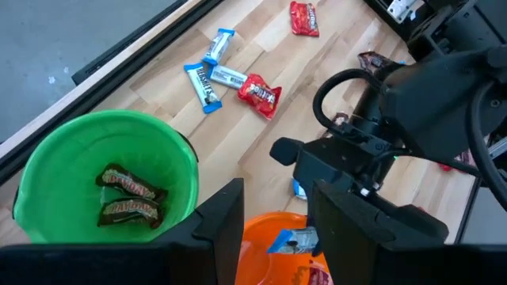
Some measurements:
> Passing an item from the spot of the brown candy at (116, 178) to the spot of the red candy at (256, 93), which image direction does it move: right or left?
right
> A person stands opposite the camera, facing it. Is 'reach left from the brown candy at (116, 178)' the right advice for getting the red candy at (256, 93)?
yes
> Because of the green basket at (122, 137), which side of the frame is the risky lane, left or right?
left
